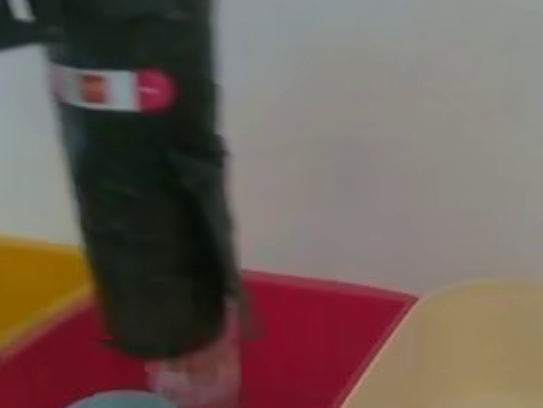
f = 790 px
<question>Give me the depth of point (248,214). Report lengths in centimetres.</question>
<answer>55.9</answer>
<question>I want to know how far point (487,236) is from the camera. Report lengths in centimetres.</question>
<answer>48.2</answer>
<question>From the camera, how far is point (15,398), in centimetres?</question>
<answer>38.7</answer>
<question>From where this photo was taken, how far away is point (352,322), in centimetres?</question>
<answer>43.8</answer>
